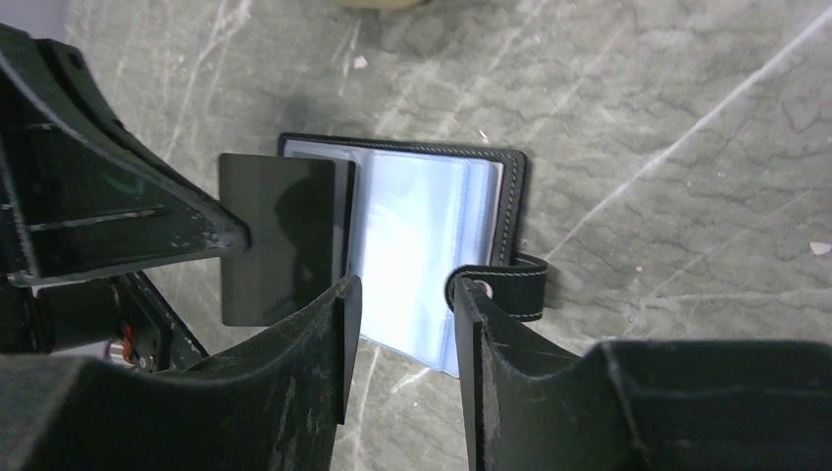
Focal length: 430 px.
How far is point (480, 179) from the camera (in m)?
0.175
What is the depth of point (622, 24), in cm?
14.8
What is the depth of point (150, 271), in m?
0.410
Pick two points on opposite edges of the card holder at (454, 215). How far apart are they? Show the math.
Actual span: about 10.0 cm
Edge pixels: (402, 352), (416, 142)
Apparent span = sqrt((416 - 402)^2 + (352 - 142)^2) = 210 px
